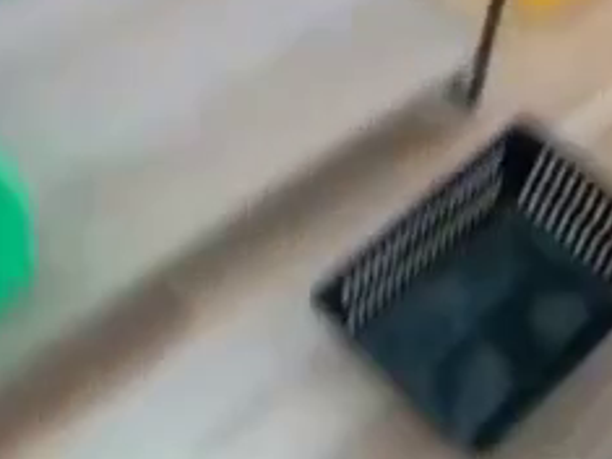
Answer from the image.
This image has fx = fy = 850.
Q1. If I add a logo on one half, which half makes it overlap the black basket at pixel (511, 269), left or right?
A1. right

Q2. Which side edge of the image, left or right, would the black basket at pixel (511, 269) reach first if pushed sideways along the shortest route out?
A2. right

